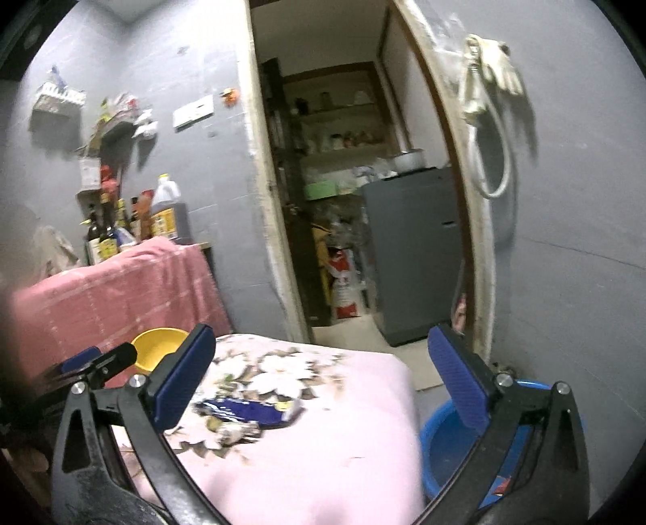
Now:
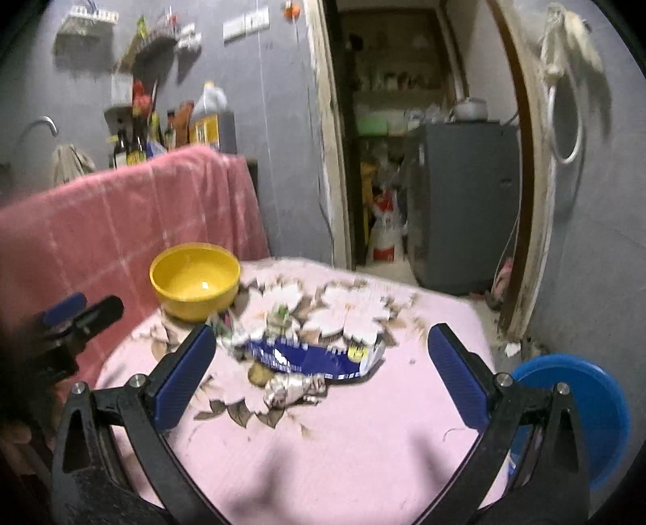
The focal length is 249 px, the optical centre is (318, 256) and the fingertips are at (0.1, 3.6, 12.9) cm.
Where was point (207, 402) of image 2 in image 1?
[178, 442]
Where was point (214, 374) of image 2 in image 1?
[183, 425]
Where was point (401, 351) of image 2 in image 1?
[319, 401]
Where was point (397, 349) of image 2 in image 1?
[317, 400]
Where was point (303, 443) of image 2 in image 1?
[243, 467]
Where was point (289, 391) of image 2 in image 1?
[232, 433]
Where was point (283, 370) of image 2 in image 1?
[230, 420]
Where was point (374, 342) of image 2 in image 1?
[298, 396]
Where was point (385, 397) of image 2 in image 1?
[304, 436]
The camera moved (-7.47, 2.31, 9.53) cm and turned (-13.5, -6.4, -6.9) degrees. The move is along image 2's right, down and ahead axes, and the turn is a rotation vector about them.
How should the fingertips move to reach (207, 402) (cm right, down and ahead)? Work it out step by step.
Same point in image 1: (178, 442)
Lens distortion: too large to triangulate
Depth ~ 19.8 cm
Right of the camera ~ -11.1 cm
Down from the camera ~ 14.4 cm
From the fingertips = (right, down, depth) - fingertips = (-11.1, 14.4, 19.8) - (0.1, 3.6, 12.9) = (-11.2, 10.8, 6.9) cm
If I closed now, would that point be between the fingertips? no
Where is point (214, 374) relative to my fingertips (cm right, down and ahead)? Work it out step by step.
Same point in image 1: (183, 425)
Lens distortion: too large to triangulate
Depth ~ 23.7 cm
Right of the camera ~ -11.5 cm
Down from the camera ~ 13.2 cm
From the fingertips = (right, down, depth) - fingertips = (-11.5, 13.2, 23.7) - (0.1, 3.6, 12.9) = (-11.6, 9.6, 10.8) cm
If I closed now, would that point be between the fingertips? no
